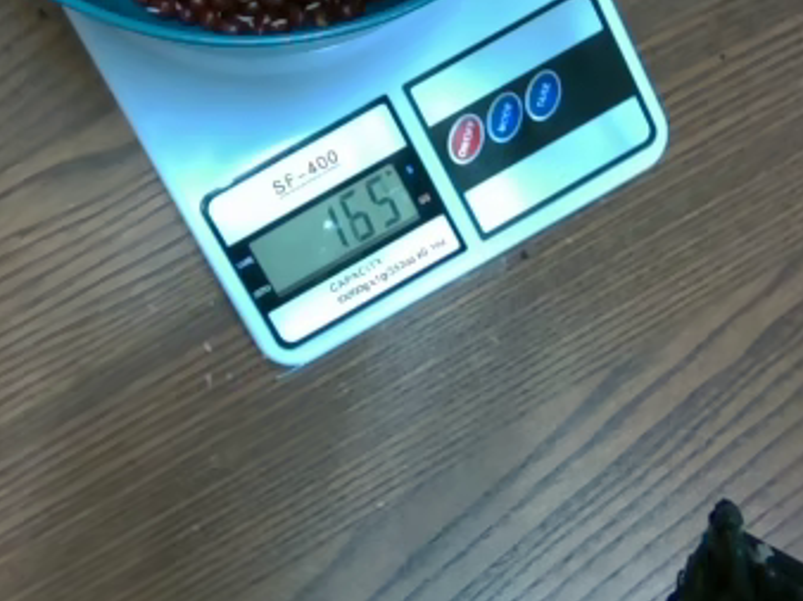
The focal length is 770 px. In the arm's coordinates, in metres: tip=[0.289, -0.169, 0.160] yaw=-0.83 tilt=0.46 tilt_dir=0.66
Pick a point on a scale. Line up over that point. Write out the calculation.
Scale: at (367, 157)
Spot straight below the gripper: (306, 393)
Error right in the picture ≈ 0.018 m
Error up in the picture ≈ 0.076 m
Picture right, in the arm's axes = (cos(yaw), sin(yaw)) = (cos(-0.83), sin(-0.83)) = (0.675, -0.738)
Picture up, in the arm's axes = (-sin(yaw), cos(yaw)) = (0.738, 0.675)
Move = error right · picture right + error up · picture up = 0.018 · (0.675, -0.738) + 0.076 · (0.738, 0.675) = (0.068, 0.038) m
New position = tip + move = (0.289, -0.169) + (0.068, 0.038) = (0.357, -0.131) m
Distance to move = √(0.068² + 0.038²) = 0.078 m
Lined up before moving (within 0.02 m)? 0.078 ≥ 0.02, so no
